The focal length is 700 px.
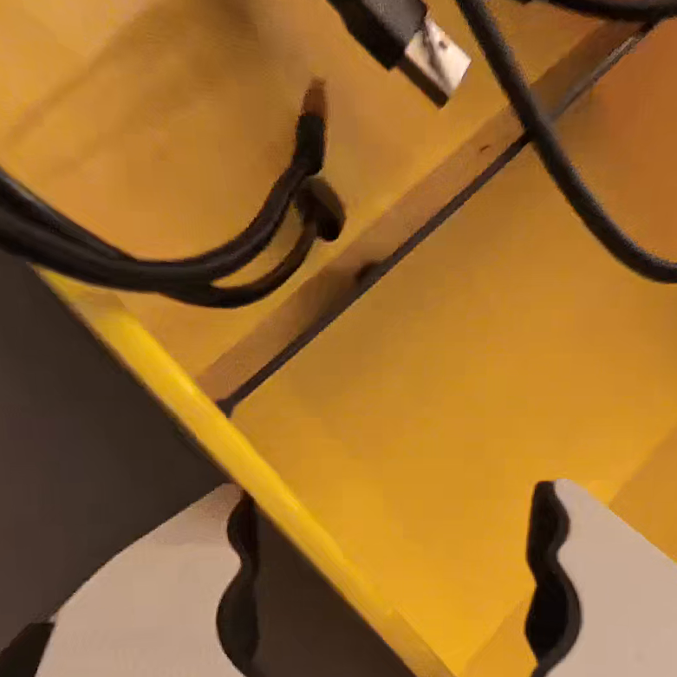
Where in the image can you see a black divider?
(409, 235)

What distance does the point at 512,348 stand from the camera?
0.806 ft

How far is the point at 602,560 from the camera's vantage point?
96 mm

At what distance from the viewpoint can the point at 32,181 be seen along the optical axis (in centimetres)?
19.8

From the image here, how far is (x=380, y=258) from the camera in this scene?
23.1 centimetres

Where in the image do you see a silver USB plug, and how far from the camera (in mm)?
(432, 59), 159 mm

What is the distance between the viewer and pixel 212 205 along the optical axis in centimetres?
21.4

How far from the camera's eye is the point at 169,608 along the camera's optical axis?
0.089 m

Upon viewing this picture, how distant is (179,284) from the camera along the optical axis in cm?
10.8

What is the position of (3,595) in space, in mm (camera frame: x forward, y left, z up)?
(179, 87, -67)

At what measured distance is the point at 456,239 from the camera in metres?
0.243

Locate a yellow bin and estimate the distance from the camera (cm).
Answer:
(517, 424), 24.3 cm
